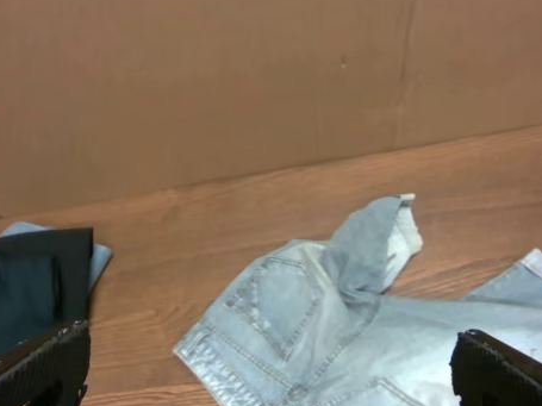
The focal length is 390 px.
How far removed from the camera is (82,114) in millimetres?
622

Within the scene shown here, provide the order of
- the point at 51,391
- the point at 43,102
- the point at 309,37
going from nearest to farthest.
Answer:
1. the point at 51,391
2. the point at 309,37
3. the point at 43,102

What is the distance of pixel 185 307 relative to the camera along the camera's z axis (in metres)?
0.634

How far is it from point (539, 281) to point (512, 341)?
108mm

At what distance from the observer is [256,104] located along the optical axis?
641 millimetres

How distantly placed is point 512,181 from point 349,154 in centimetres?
29.2

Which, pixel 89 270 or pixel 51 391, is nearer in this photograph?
pixel 51 391

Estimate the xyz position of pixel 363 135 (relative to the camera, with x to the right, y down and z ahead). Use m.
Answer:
(0.173, -0.127, 0.721)

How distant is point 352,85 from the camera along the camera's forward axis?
2.065ft

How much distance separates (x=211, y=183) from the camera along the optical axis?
0.783m

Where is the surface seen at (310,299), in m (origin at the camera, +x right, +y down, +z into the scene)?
(0.058, 0.141, 0.563)

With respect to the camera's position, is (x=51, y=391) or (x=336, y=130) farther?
(x=336, y=130)

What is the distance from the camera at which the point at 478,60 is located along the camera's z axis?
61.2cm

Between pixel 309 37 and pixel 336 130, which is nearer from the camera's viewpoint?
pixel 309 37

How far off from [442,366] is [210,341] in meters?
0.333

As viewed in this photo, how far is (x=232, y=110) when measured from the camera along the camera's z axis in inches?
25.38

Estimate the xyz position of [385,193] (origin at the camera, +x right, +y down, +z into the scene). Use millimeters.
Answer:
(208, -17, 703)

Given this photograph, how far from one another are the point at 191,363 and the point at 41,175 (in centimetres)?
45.7

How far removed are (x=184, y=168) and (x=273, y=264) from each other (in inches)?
10.70

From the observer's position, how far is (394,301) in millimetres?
560

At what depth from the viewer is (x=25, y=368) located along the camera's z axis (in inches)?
2.84

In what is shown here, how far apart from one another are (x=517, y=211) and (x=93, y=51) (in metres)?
0.704

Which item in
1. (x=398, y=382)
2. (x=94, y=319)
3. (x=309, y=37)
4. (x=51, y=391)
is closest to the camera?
(x=51, y=391)
